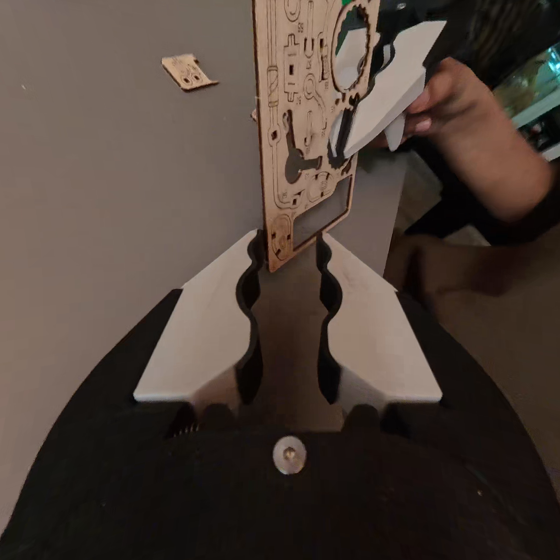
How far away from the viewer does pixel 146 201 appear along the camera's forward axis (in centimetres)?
14.3

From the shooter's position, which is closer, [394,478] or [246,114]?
[394,478]

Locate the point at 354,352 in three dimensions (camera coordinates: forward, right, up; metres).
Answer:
(0.074, 0.019, -0.018)

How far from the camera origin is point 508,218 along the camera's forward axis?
0.312 metres

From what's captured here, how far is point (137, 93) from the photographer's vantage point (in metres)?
0.157

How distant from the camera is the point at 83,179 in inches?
5.15

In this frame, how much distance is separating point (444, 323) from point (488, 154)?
0.646 ft

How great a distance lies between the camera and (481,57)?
1.444m

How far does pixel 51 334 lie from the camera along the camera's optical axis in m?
0.111

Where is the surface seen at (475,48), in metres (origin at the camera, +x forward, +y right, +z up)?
(1.418, 1.075, 1.273)

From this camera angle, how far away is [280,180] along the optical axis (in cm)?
13.0

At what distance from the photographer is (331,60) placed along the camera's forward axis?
0.403 ft

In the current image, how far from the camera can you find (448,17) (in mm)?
156

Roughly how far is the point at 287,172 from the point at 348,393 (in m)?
0.107

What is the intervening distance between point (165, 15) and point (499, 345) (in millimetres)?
317

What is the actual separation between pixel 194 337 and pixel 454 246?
28.6cm

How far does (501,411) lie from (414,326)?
0.026 meters

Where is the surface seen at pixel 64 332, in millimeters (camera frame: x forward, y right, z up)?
(113, -80, -19)

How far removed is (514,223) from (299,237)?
11.34 inches

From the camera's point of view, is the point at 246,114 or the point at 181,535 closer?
the point at 181,535
